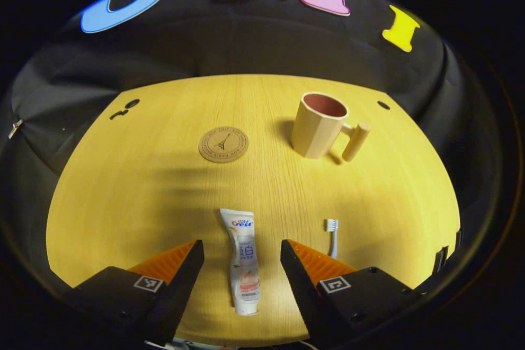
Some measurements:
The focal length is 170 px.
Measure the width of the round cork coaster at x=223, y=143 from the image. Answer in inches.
3.6 inches
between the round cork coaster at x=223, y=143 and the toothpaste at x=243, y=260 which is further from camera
the round cork coaster
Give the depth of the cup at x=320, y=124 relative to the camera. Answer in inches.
8.8 inches
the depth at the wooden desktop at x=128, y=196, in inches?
9.5 inches
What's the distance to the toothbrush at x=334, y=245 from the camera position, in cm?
19.3 centimeters
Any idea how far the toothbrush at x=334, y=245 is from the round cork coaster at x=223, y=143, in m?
0.267 meters
